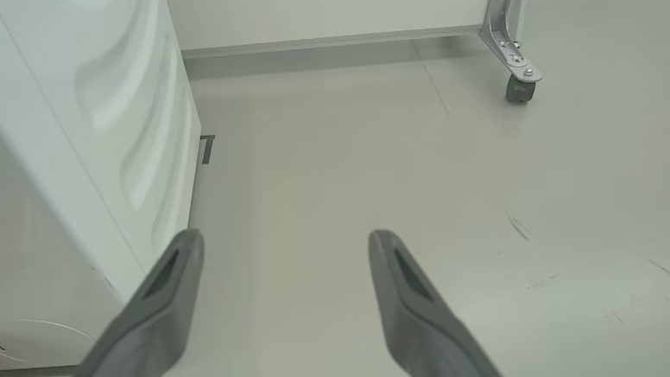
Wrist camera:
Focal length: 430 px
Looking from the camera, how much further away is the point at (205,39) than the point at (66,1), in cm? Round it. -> ~55 cm
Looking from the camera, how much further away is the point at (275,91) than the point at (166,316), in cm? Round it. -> ~87 cm
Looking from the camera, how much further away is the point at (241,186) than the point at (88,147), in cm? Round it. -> ~39 cm
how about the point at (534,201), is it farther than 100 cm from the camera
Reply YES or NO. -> NO
